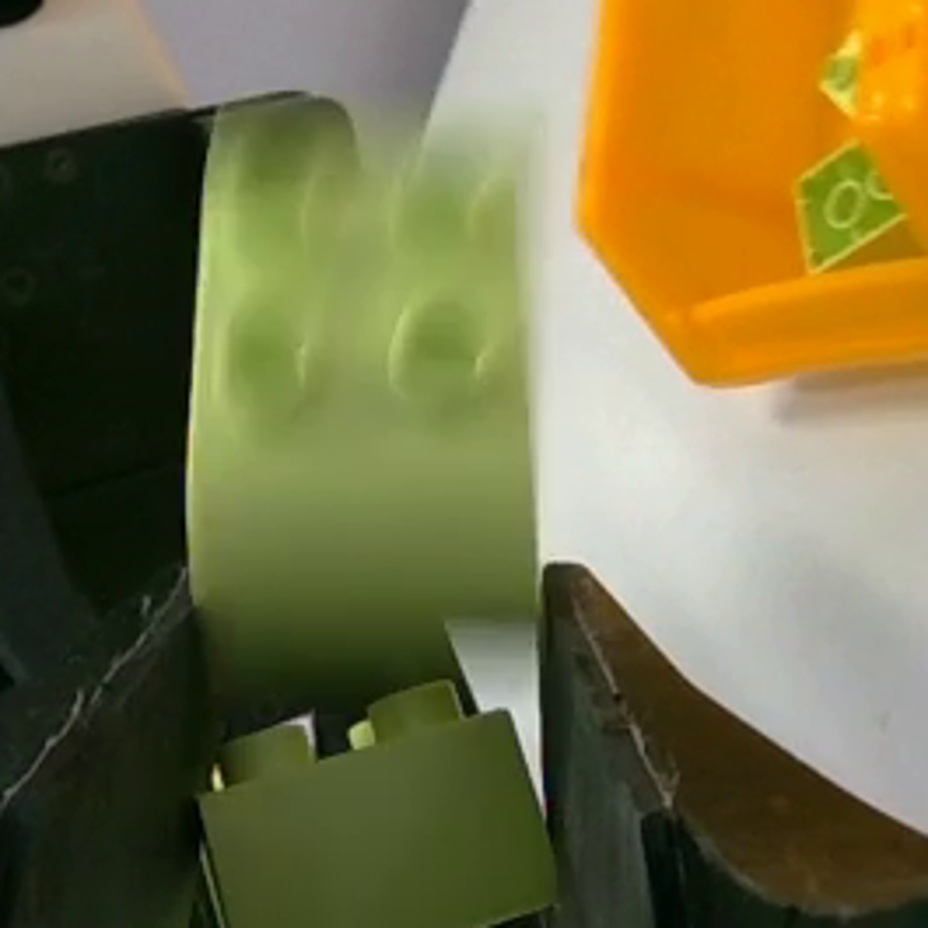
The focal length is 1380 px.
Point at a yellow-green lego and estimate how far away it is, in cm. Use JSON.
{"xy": [369, 856], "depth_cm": 12.6}
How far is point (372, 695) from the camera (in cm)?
13.5
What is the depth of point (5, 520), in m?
0.18
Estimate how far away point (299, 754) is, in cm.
13.1
